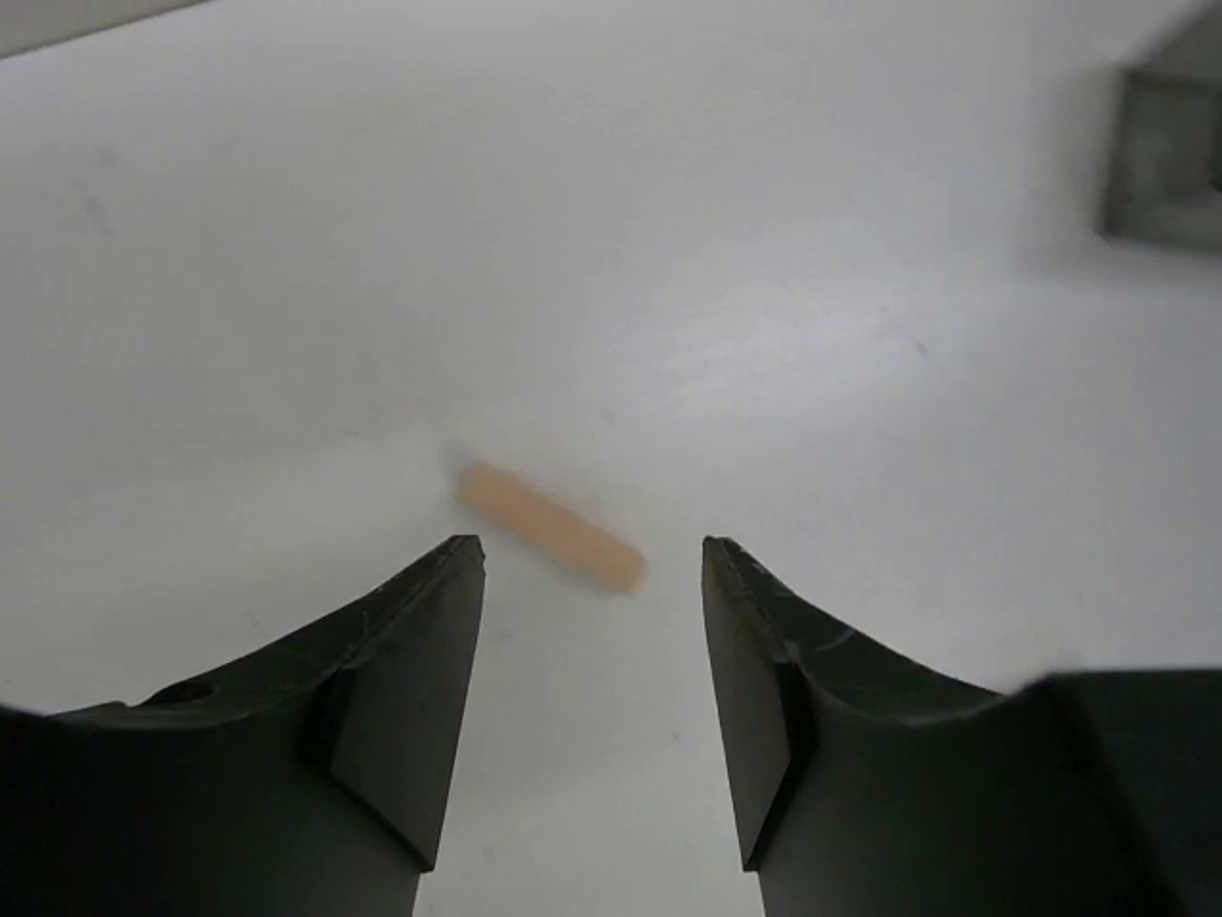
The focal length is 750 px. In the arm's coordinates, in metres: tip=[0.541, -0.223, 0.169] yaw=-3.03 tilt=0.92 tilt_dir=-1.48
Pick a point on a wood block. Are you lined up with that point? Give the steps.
Wood block: pixel (493, 491)
Spot straight below the gripper: (591, 519)
Gap right in the image: about -0.038 m
Gap up in the image: about 0.011 m
Image right, in the arm's axes = (cos(yaw), sin(yaw)) = (cos(-3.03), sin(-3.03)) = (-0.994, -0.111)
Image up, in the arm's axes = (-sin(yaw), cos(yaw)) = (0.111, -0.994)
Move = gap right * image right + gap up * image up = -0.038 * (-0.994, -0.111) + 0.011 * (0.111, -0.994) = (0.039, -0.007) m
Goal = tip + move = (0.541, -0.223) + (0.039, -0.007) = (0.580, -0.230) m
Distance to move = sqrt(0.039^2 + (-0.007)^2) = 0.040 m
Lined up (within 0.02 m)? 0.040 >= 0.02, so no
